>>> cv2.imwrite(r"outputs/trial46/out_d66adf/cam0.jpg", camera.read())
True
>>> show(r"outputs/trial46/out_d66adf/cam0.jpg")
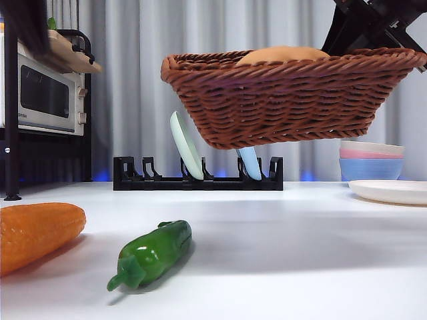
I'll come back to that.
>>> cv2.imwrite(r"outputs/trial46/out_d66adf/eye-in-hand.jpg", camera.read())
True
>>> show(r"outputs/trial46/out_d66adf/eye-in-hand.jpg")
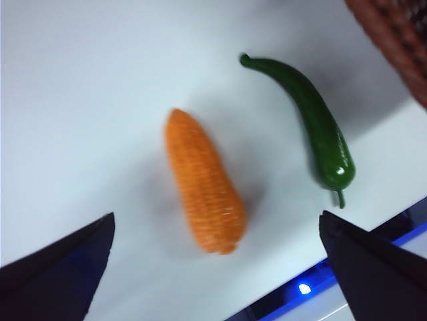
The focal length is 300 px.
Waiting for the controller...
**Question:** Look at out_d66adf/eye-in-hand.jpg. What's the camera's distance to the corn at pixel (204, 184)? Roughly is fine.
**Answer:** 26 cm

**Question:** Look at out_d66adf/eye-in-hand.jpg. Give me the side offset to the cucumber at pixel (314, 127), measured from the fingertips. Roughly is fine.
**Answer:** right 9 cm

